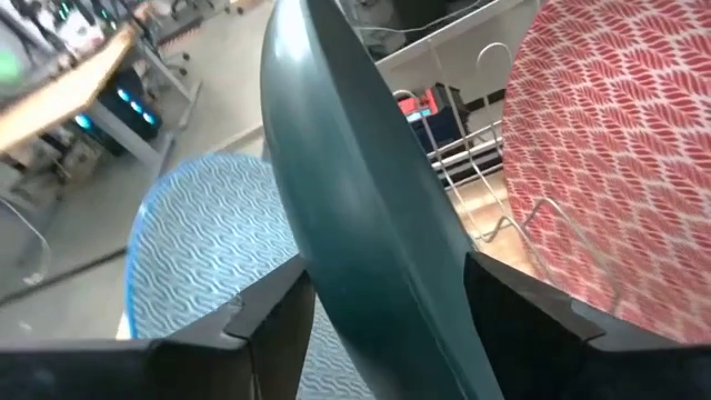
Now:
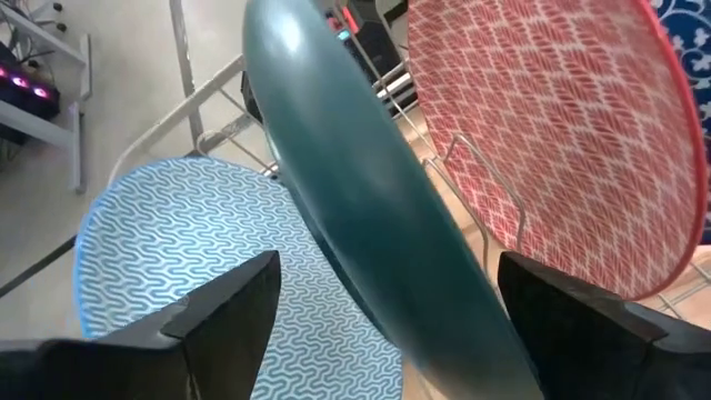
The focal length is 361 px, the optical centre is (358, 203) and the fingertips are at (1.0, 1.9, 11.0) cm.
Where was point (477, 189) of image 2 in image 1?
[554, 265]
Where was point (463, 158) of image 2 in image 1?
[544, 228]
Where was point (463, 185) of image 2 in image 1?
[538, 257]
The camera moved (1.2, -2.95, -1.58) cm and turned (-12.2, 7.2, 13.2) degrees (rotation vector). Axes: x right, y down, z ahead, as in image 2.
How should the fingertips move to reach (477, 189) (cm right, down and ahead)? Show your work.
Match in image 1: (554, 265)
Lens distortion: small
With the camera's turn undone = (554, 265) rotated by (12.2, -7.2, -13.2) degrees = (499, 148)
Parallax in y = 148 - 189 = -41 px
Pixels from centre = 148 - 203 = -55 px
Depth = (focal length · move down - pixels from centre · move ahead) / parallax = (361 · (-2.95) - (-55) · (-1.58)) / (-41) = (-1064.95 - 86.9) / (-41) = -1151.85 / (-41) = 28.1 cm
Right of the camera = (x - centre x) · depth / focal length = (477 - 358) · 28.1 / 361 = 9.3 cm
Down from the camera = (y - centre y) · depth / focal length = (189 - 203) · 28.1 / 361 = -1.1 cm
From the fingertips = (right, down, depth) - fingertips = (9.3, -1.1, 28.1) - (1.0, 1.9, 11.0) = (8.3, -3.0, 17.1) cm
Between the fingers? no
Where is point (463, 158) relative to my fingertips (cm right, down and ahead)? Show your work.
Match in image 1: (544, 228)
Lens distortion: small
With the camera's turn undone = (544, 228) rotated by (12.2, -7.2, -13.2) degrees = (485, 115)
Parallax in y = 115 - 158 = -43 px
Pixels from centre = 115 - 203 = -88 px
Depth = (focal length · move down - pixels from centre · move ahead) / parallax = (361 · (-2.95) - (-88) · (-1.58)) / (-43) = (-1064.95 - 139.04) / (-43) = -1203.99 / (-43) = 28.0 cm
Right of the camera = (x - centre x) · depth / focal length = (463 - 358) · 28.0 / 361 = 8.1 cm
Down from the camera = (y - centre y) · depth / focal length = (158 - 203) · 28.0 / 361 = -3.5 cm
From the fingertips = (right, down, depth) - fingertips = (8.1, -3.5, 28.0) - (1.0, 1.9, 11.0) = (7.1, -5.4, 17.0) cm
Between the fingers? no
